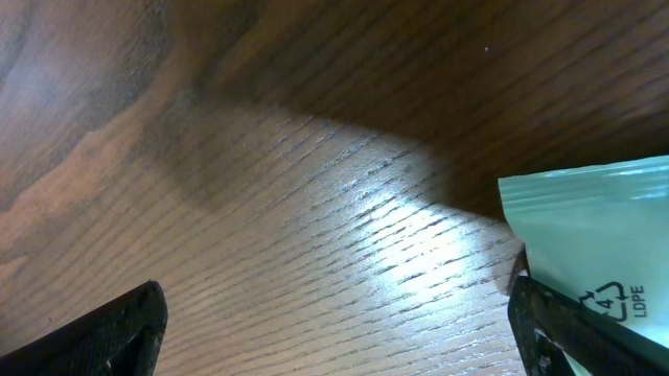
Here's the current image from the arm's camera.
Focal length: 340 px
The mint-green packet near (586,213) is on the left or the right of the end effector?
A. left B. right
-> B
What's the tool-frame vertical offset between the gripper's line and the mint-green packet?
A. down 3 cm B. up 3 cm
-> B
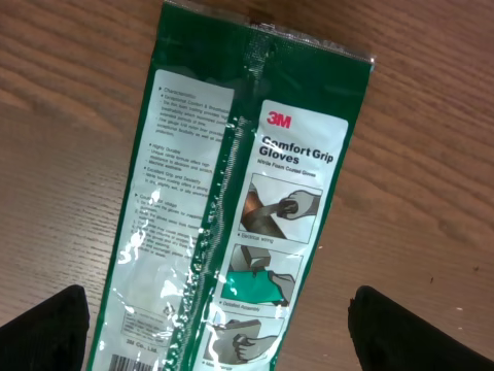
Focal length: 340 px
The pack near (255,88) is on the left or the right of the end effector?
A. left B. right
-> B
What's the tool-frame vertical offset between the gripper's line and the pack?
A. down 3 cm B. up 3 cm
-> B
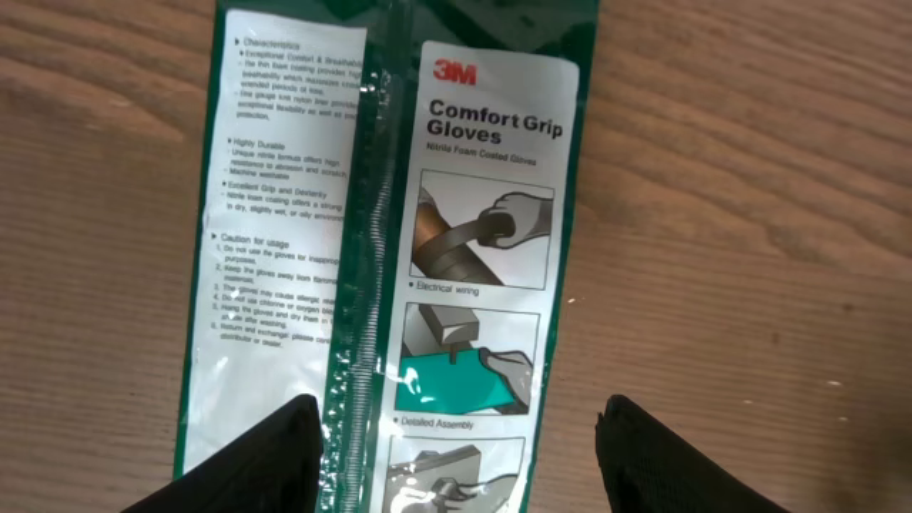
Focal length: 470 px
The pack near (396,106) is on the left or the right of the end effector?
A. right B. left
-> B
What's the tool-frame vertical offset between the gripper's line and the pack?
A. up 5 cm B. down 5 cm
-> A
